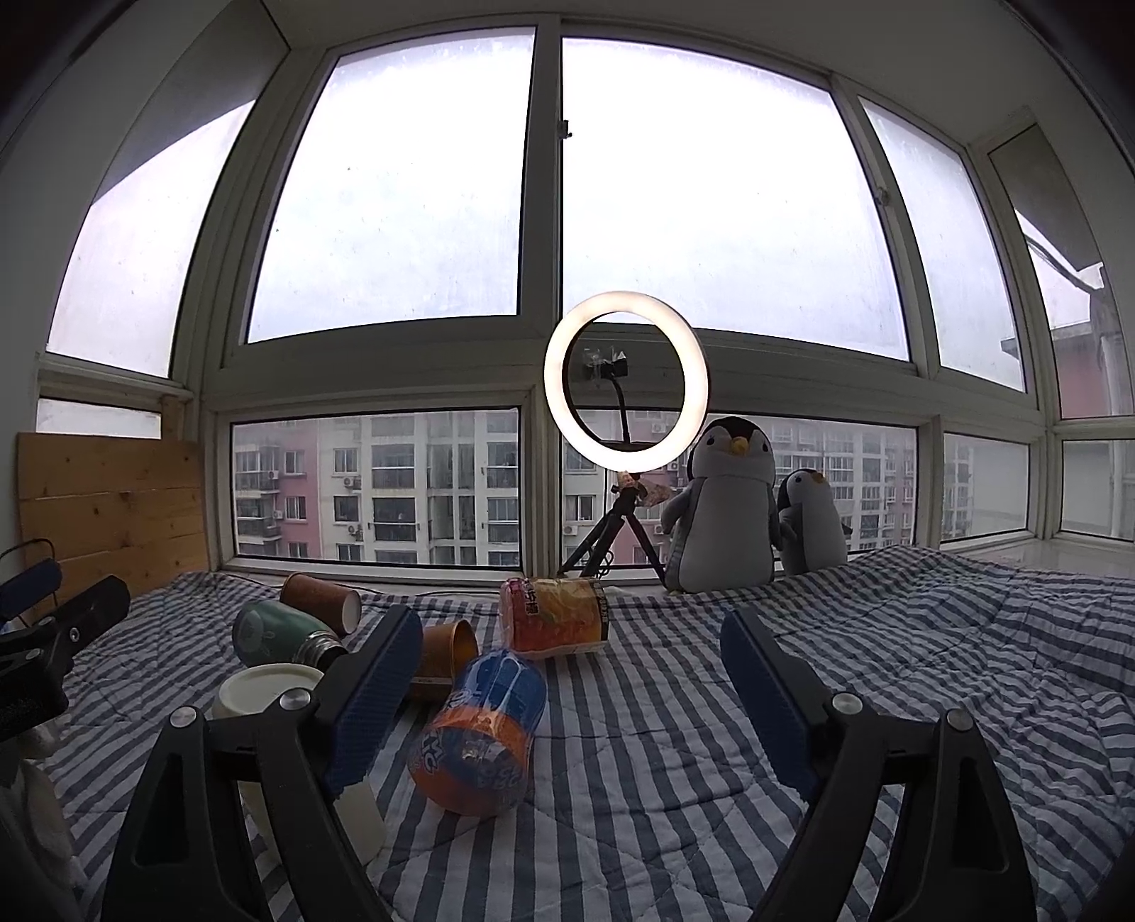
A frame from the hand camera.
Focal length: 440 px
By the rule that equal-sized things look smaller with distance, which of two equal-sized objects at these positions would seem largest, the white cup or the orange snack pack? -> The white cup.
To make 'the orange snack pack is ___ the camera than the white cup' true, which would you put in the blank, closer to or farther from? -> Farther from.
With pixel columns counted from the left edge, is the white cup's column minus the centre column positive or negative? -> Negative.
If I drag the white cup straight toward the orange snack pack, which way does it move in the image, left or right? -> Right.
